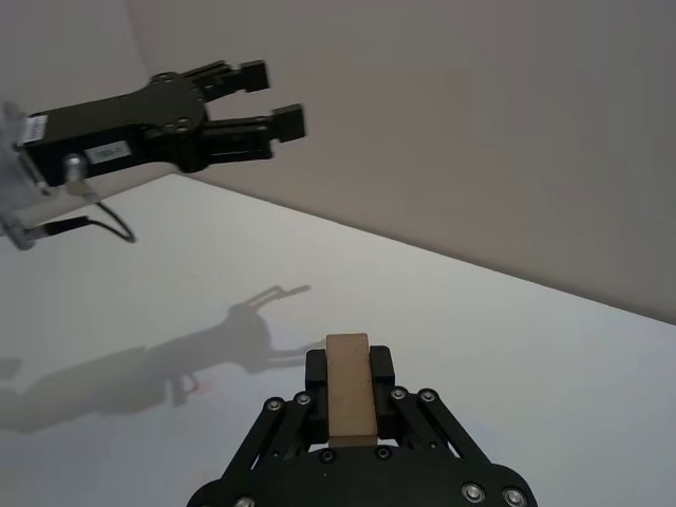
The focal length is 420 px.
Input: how far is the surface at (x=321, y=81) from the surface at (x=108, y=69) in real life
Output: 0.406 metres
Input: Give the depth of the surface at (x=76, y=86) relative to the camera.
Output: 0.633 metres
Input: How far back from the lens is the surface at (x=108, y=69)?
Output: 0.656 metres
Input: Pick the farther one: the surface at (x=264, y=26) or the surface at (x=252, y=446).
Output: the surface at (x=264, y=26)
Input: Which is closest to the camera between the surface at (x=111, y=247) and the surface at (x=321, y=81)?
Output: the surface at (x=321, y=81)
Input: Check whether the distance from the camera to the surface at (x=270, y=323) is below 0.62 metres. (Y/N)
Output: Y
Input: What is the direct line distance between the surface at (x=270, y=323) and the surface at (x=111, y=247)?
Output: 0.292 metres
